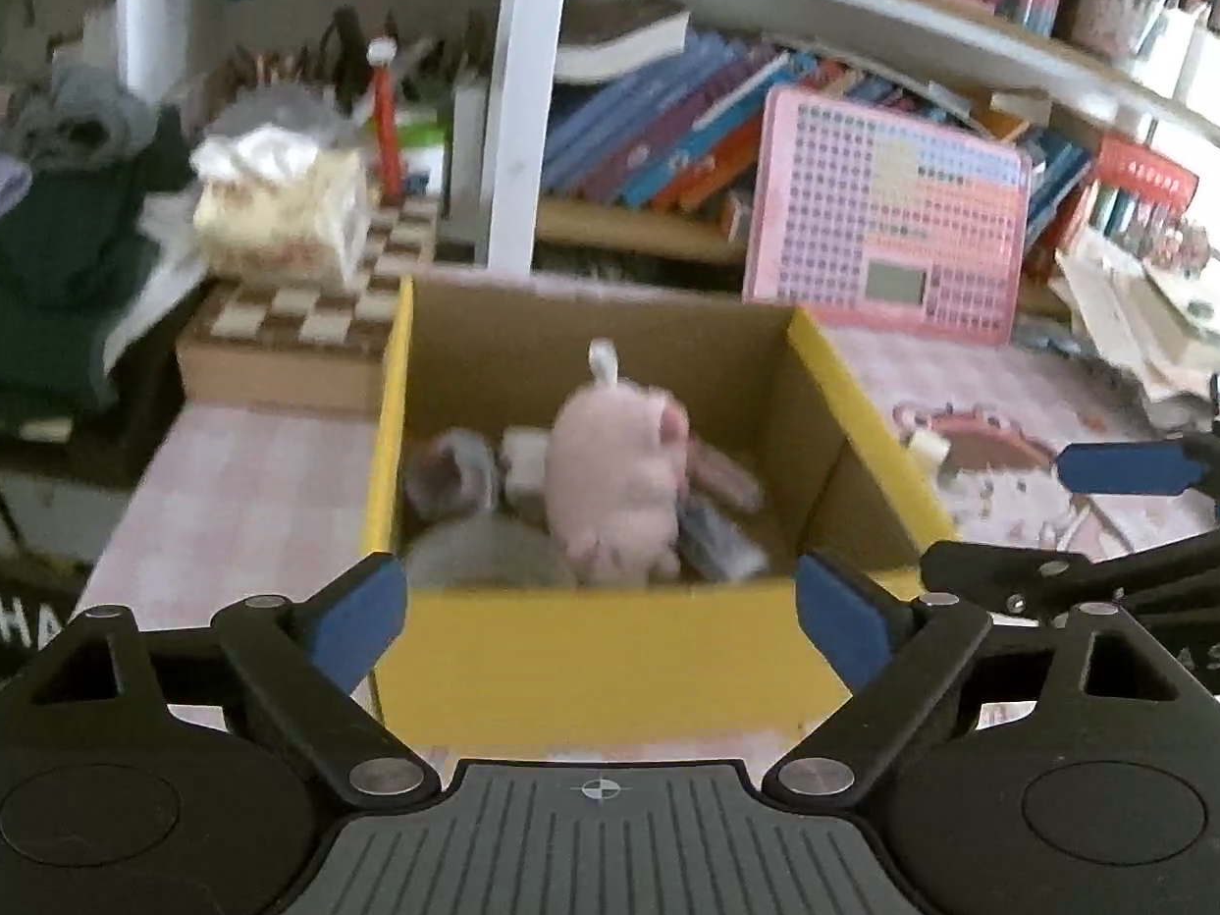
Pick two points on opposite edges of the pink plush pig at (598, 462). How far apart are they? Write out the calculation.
Physical size ≈ 6.9 cm
Endpoints: (547, 458), (687, 470)
Size in the image = √((687 − 547)² + (470 − 458)²) = 141 px
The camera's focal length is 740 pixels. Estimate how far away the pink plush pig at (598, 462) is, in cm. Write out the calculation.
Depth = focal length × physical size / size in the image = 740 × 6.9 / 141 = 36.2 cm
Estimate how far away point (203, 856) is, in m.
0.045
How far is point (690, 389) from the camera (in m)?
0.458
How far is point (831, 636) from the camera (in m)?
0.117
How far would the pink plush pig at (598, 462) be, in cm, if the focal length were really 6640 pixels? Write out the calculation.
Depth = focal length × physical size / size in the image = 6640 × 6.9 / 141 = 324.9 cm
